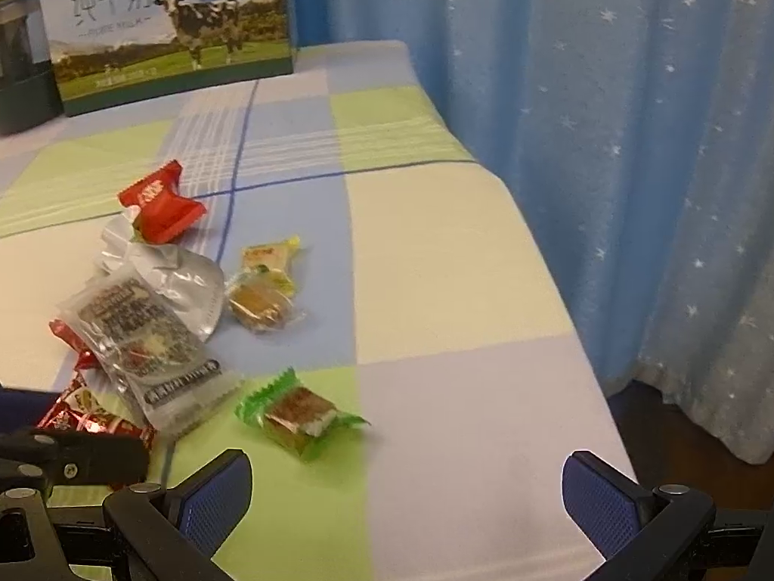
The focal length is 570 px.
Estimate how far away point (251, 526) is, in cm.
18.2
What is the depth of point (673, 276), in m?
0.96
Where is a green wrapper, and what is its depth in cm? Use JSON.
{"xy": [293, 415], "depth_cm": 20.1}
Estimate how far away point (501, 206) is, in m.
0.33
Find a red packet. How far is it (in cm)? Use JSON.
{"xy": [167, 214], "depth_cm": 30.9}
